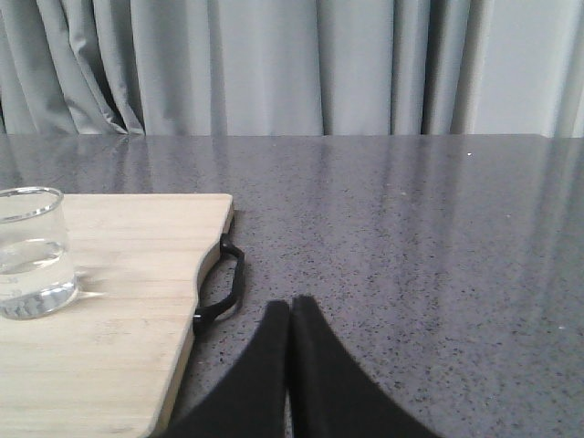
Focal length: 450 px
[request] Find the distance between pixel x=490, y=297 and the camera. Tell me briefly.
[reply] About 294 mm from the camera.
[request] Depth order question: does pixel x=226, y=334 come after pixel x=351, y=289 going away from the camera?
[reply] No
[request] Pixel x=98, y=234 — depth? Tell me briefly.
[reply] 342 mm.
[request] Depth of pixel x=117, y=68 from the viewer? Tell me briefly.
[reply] 689 mm from the camera.
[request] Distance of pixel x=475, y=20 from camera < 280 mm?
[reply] No
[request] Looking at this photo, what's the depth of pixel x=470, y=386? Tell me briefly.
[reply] Depth: 222 mm.
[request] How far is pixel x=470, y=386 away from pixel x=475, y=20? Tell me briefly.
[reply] Around 633 mm.
